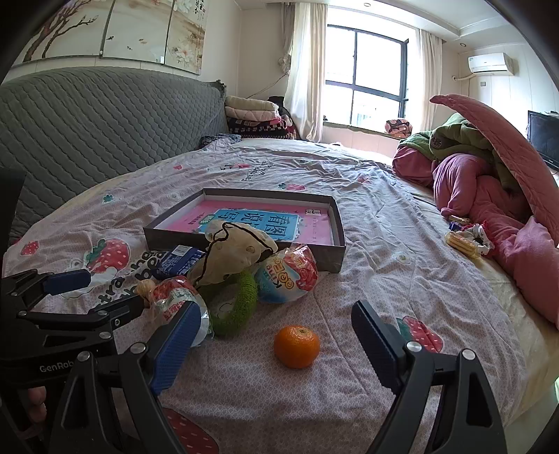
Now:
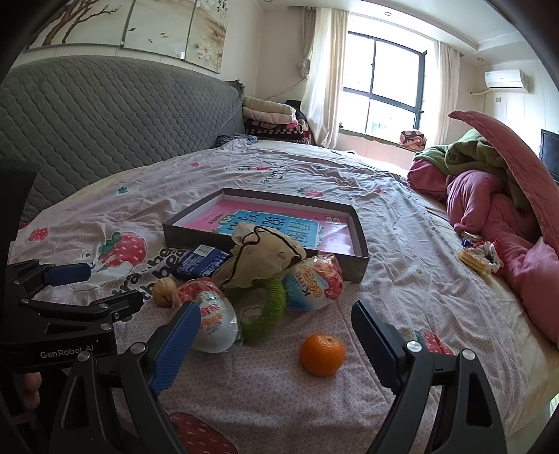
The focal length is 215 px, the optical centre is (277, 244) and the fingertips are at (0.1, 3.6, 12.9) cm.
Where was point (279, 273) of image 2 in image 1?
[250, 267]
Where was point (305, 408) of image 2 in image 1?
[279, 401]
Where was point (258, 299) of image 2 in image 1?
[234, 295]
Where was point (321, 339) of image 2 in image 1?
[293, 331]
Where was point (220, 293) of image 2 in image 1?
[193, 289]
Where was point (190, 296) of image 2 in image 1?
[163, 294]
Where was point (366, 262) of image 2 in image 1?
[343, 251]
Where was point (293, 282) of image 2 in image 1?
[265, 275]
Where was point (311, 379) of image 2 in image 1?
[286, 371]
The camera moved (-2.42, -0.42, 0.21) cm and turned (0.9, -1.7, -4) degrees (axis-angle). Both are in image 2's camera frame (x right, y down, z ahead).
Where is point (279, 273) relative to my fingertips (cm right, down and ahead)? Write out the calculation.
In image 1: (250, 267)
Lens distortion: small
With the camera's turn undone = (250, 267) rotated by (-0.9, 1.7, 4) degrees = (255, 269)
Parallax in x = 255 - 279 = -24 px
Pixels from centre = 255 - 277 = -22 px
Depth = (focal length * move right - pixels from centre * move ahead) / parallax = (215 * (-2.42) - (-22) * 0.21) / (-24) = (-520.3 - (-4.62)) / (-24) = -515.68 / (-24) = 21.5 cm
Right of the camera = (x - centre x) * depth / focal length = (279 - 277) * 21.5 / 215 = 0.2 cm
Down from the camera = (y - centre y) * depth / focal length = (273 - 244) * 21.5 / 215 = 2.9 cm
From the fingertips = (right, down, depth) - fingertips = (0.2, 2.9, 21.5) - (0.1, 3.6, 12.9) = (0.1, -0.7, 8.6) cm
Between the fingers? no
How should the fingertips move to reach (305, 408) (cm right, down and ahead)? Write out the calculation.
In image 1: (279, 401)
Lens distortion: too large to triangulate
Estimated depth ≈ 12.9 cm
Right of the camera ≈ 2.2 cm
Down from the camera ≈ 12.6 cm
From the fingertips = (right, down, depth) - fingertips = (2.2, 12.6, 12.9) - (0.1, 3.6, 12.9) = (2.1, 9.0, 0.0) cm
Between the fingers? no
